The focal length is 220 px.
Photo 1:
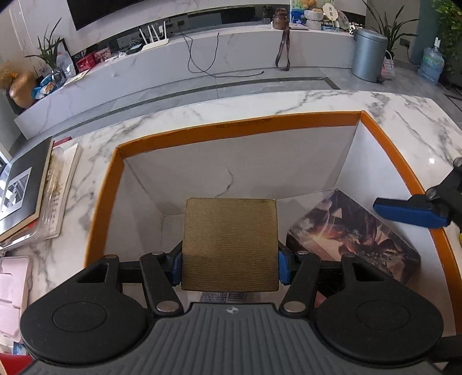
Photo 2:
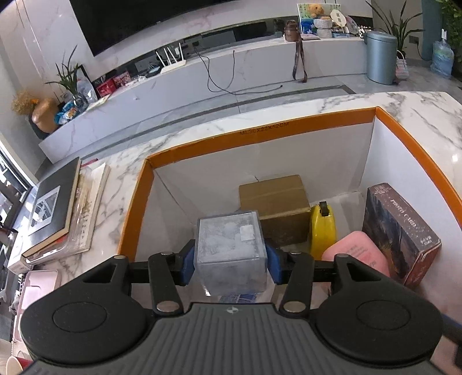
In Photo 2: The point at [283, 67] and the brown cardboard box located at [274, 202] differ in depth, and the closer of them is the brown cardboard box located at [274, 202].
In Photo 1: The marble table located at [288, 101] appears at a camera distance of 36.1 centimeters.
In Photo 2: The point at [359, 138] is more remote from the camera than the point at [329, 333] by 12.0 centimeters.
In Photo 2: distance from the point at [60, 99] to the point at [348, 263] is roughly 232.0 centimeters
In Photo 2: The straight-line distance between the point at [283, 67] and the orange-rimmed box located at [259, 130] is 144.7 centimeters.
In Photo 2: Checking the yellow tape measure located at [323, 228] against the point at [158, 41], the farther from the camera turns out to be the point at [158, 41].
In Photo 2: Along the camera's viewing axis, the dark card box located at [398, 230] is 12.0 centimeters out.
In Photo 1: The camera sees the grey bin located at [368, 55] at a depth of 105.9 centimeters.
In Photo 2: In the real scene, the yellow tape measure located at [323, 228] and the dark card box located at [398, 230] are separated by 6.1 centimeters, point to point.
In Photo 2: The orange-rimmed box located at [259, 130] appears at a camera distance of 16.1 centimeters.
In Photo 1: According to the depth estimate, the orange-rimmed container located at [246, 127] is 15.5 centimeters from the camera.
